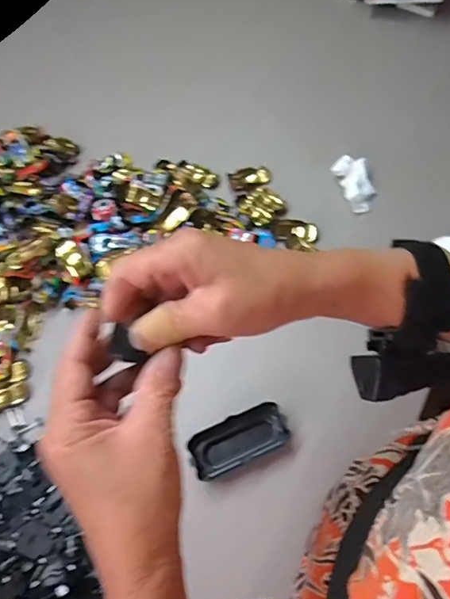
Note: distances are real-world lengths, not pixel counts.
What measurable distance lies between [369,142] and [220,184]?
61.9cm

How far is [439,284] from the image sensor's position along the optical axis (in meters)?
0.268

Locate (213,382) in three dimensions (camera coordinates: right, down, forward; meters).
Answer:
(-0.013, 0.093, 0.516)

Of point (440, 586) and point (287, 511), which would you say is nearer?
point (440, 586)

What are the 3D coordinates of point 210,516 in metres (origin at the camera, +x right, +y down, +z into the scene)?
(-0.014, 0.222, 0.480)

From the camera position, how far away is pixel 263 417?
53.1 centimetres

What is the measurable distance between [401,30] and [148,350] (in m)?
0.905

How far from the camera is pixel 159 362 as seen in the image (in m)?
0.259

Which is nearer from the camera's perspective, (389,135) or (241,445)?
(241,445)

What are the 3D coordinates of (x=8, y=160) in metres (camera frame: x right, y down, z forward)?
(-0.328, -0.212, 0.693)

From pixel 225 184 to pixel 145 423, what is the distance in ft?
1.634

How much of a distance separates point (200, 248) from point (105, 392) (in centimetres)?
11.3

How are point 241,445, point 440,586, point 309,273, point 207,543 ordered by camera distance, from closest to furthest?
point 440,586, point 309,273, point 207,543, point 241,445

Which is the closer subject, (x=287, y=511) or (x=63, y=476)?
(x=63, y=476)

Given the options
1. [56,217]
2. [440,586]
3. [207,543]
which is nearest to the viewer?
[440,586]

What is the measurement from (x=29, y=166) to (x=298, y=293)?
0.595 metres

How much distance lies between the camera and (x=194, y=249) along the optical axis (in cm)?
24.2

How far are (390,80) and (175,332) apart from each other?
37.58 inches

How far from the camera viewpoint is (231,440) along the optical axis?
52.5 cm

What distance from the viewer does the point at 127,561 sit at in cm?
21.7

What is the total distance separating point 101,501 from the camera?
222 millimetres

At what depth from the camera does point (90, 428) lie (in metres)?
0.236

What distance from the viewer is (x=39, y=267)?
0.614 metres
